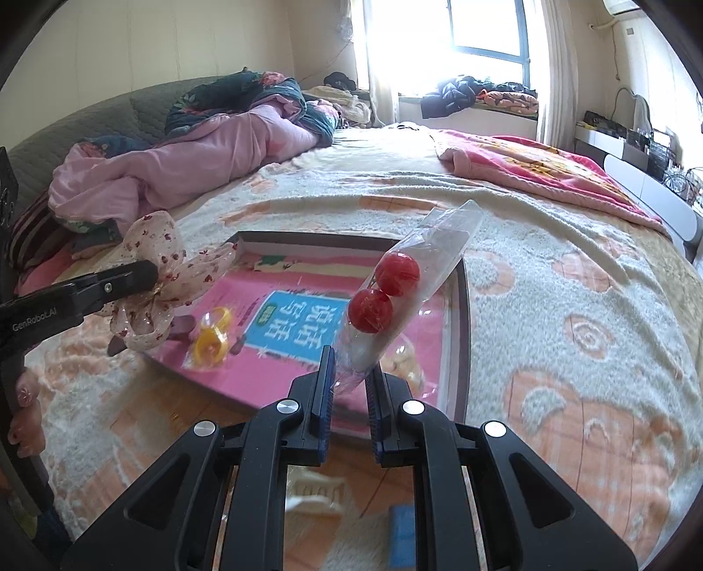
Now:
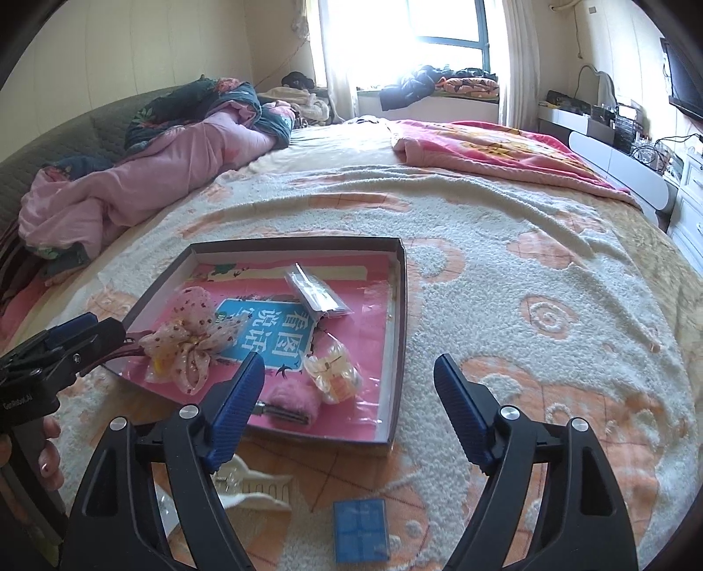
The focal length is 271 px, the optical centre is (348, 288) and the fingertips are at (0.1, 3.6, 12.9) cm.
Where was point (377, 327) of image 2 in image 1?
[434, 333]
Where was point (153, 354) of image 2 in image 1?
[193, 341]
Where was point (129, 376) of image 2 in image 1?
[163, 361]
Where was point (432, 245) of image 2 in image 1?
[483, 258]
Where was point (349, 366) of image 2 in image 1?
[418, 368]
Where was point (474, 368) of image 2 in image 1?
[523, 380]
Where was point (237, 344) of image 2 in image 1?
[289, 338]
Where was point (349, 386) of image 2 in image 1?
[413, 389]
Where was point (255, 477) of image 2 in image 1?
[309, 480]
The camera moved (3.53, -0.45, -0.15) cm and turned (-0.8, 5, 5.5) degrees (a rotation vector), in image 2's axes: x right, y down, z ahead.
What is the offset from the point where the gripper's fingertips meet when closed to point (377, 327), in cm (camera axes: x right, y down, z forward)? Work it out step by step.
In image 1: (434, 333)
Lens distortion: too large to triangulate
Depth ≈ 24.8 cm
Right of the camera = (x - centre x) · depth / focal length = (377 - 348) · 24.8 / 271 = 2.7 cm
Down from the camera = (y - centre y) · depth / focal length = (327 - 288) · 24.8 / 271 = 3.6 cm
From the fingertips = (right, down, depth) - fingertips = (2.7, 3.6, 24.8) - (0.1, 3.6, 12.9) = (2.6, 0.0, 11.9) cm
Between the fingers? no
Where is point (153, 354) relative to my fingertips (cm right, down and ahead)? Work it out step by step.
In image 1: (193, 341)
Lens distortion: too large to triangulate
Depth ≈ 19.5 cm
Right of the camera ≈ -17.9 cm
Down from the camera ≈ 6.1 cm
From the fingertips = (right, down, depth) - fingertips = (-17.9, 6.1, 19.5) - (0.1, 3.6, 12.9) = (-18.0, 2.5, 6.6) cm
Between the fingers? no
